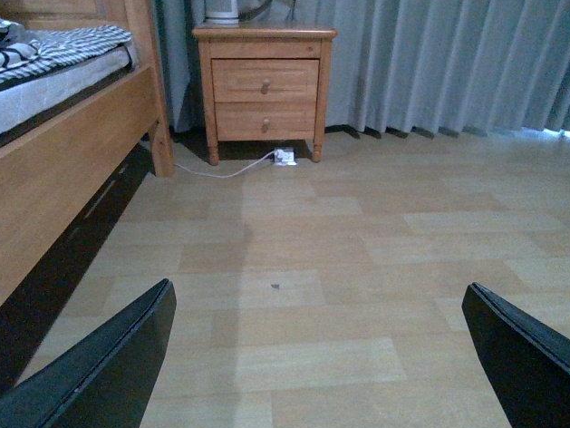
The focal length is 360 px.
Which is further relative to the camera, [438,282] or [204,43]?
[204,43]

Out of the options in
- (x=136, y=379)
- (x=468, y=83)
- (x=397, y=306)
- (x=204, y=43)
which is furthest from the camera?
(x=468, y=83)

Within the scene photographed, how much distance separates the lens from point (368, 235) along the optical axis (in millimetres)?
1044

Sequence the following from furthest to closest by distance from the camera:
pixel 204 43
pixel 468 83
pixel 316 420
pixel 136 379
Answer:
pixel 468 83 > pixel 204 43 > pixel 316 420 > pixel 136 379

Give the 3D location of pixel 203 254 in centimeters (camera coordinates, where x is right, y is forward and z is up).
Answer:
(-21.6, 95.6, -10.7)

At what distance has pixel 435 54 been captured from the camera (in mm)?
1588

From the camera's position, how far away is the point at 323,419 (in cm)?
57.8

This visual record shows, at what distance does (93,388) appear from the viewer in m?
0.064

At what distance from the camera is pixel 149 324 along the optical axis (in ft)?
0.273

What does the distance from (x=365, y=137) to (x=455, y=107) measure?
0.449 metres

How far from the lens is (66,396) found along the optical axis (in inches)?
2.34

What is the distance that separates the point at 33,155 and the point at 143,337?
2.018ft

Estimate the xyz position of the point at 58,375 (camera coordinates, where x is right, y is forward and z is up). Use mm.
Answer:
(-41, 64, -29)

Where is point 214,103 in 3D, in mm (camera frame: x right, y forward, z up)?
(-250, 1283, 389)

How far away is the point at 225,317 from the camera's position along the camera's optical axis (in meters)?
0.764

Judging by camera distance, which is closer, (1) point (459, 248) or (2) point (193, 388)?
(2) point (193, 388)

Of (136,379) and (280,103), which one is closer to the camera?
(136,379)

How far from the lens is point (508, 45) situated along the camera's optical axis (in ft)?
5.219

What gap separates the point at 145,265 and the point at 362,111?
1.226 metres

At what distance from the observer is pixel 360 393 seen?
0.618 meters

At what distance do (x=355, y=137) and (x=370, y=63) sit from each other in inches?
13.21

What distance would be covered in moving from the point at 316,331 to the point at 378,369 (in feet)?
0.462

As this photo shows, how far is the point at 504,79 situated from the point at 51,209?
1870mm
